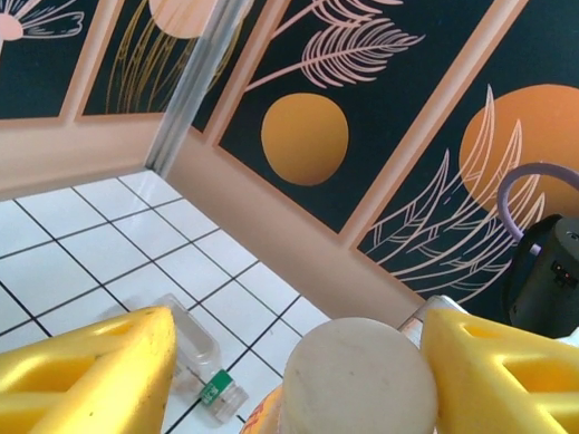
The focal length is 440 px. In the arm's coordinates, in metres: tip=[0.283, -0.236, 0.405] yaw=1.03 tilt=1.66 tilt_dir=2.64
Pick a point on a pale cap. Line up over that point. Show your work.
Pale cap: pixel (358, 378)
Going straight down, the gripper lands: below the picture
Error right in the picture ≈ 0.010 m
Error up in the picture ≈ -0.014 m, ignoring height (the point only appears above the landing spot because of the viewpoint)
Picture right, in the arm's axes = (cos(yaw), sin(yaw)) = (cos(1.03), sin(1.03)) = (0.515, 0.857)
Picture up, in the arm's axes = (-sin(yaw), cos(yaw)) = (-0.857, 0.515)
Move = error right × picture right + error up × picture up = 0.010 × (0.515, 0.857) + (-0.014) × (-0.857, 0.515) = (0.017, 0.001) m
Target = tip + move = (0.283, -0.236) + (0.017, 0.001) = (0.300, -0.235) m
Distance to move = √(0.017² + 0.001²) = 0.017 m
Lined up before moving (within 0.02 m)? 0.017 < 0.02, so yes
